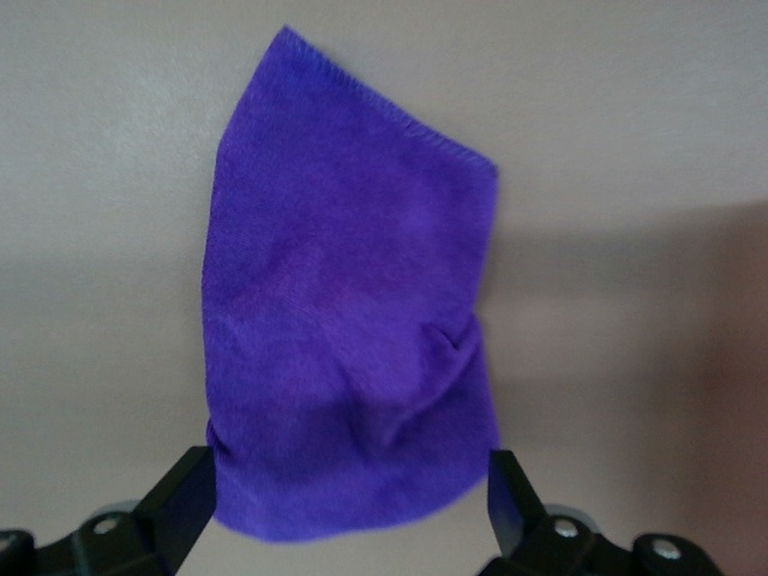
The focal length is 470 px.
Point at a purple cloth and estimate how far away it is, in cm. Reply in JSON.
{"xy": [353, 423], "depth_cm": 21.1}
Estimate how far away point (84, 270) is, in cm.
22.6
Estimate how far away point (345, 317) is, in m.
0.204
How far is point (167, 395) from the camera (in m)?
0.239
